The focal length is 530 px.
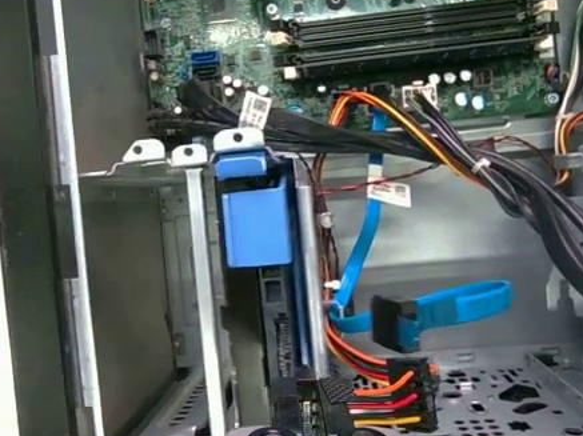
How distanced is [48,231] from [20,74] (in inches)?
2.10

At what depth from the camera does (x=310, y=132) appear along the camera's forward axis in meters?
0.254

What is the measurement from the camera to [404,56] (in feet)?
0.970

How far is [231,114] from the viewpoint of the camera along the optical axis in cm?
25.9

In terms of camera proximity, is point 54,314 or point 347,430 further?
point 54,314

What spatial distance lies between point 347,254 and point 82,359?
195mm

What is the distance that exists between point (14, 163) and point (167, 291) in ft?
0.597

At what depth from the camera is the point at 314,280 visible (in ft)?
0.638

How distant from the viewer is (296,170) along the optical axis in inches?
7.67

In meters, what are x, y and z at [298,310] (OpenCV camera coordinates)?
(0.002, 0.033, 0.193)

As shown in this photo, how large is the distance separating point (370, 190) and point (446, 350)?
13.3 centimetres

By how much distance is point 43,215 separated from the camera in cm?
17.2

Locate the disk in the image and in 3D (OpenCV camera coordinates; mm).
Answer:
[254,223], at (-13, 2, 183)

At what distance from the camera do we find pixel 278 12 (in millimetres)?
319

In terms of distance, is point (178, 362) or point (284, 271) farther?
point (178, 362)

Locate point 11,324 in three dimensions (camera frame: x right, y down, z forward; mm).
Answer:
(-94, 36, 174)

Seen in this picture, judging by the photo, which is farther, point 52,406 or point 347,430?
point 52,406

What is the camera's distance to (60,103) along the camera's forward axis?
0.579 feet
